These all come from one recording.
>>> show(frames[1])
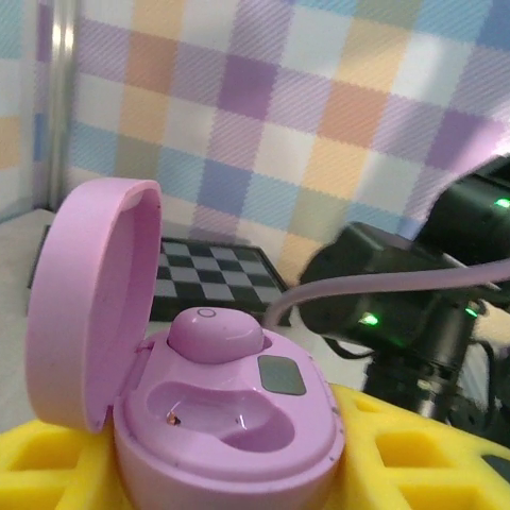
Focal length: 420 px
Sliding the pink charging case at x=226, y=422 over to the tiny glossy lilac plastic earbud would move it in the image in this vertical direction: up.
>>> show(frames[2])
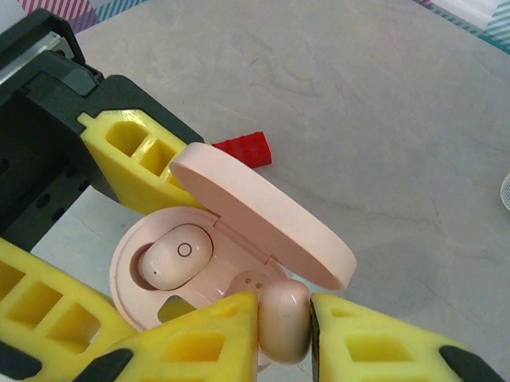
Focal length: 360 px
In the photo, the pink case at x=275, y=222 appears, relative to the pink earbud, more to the right.
